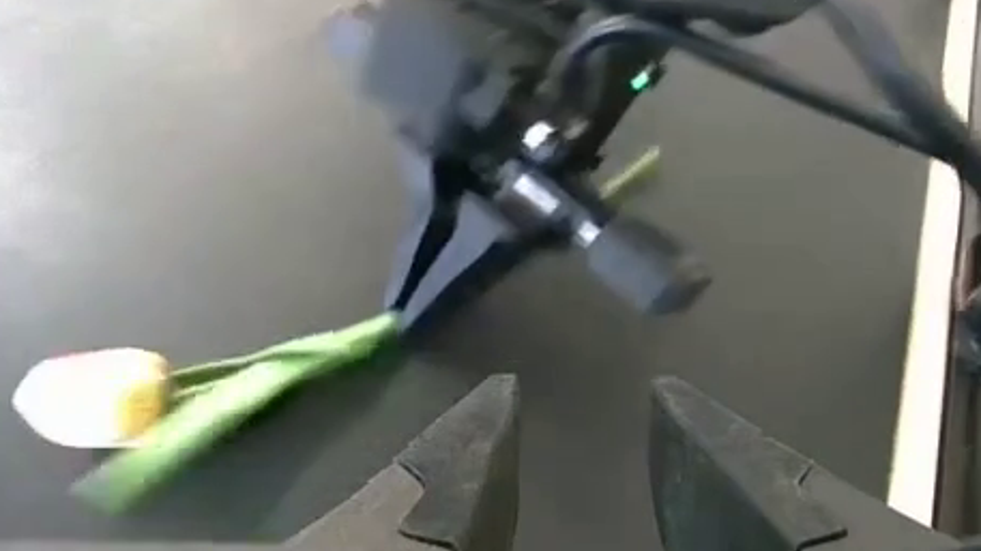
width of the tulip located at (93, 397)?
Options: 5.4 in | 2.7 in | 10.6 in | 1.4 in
1.4 in
